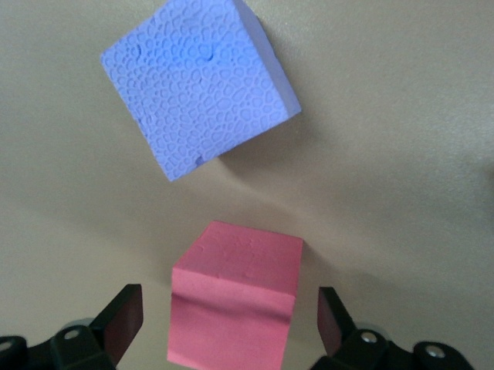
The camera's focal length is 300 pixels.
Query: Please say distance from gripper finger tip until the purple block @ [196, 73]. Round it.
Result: roughly 0.12 m
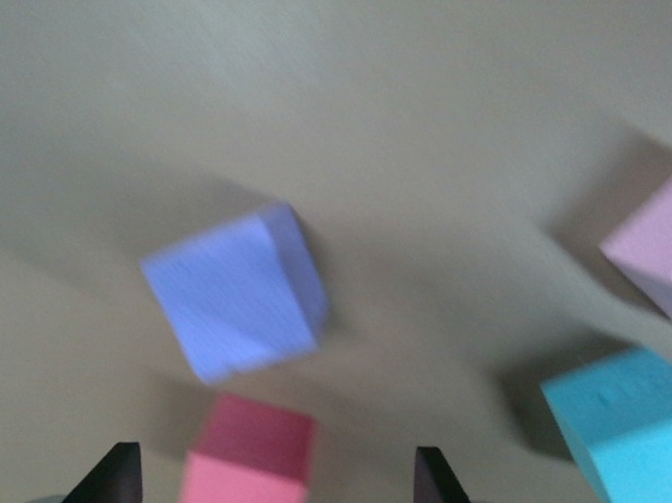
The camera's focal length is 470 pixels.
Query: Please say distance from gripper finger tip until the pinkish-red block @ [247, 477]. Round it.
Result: roughly 0.08 m
